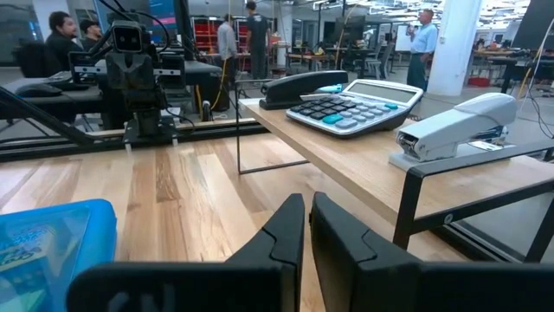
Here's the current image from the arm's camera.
- how much do we translate the arm in the plane perpendicular to the gripper's axis to target the blue plastic box at pixel [41, 273]
(in centimeters)
- left 22.7 centimeters; down 13.1 centimeters
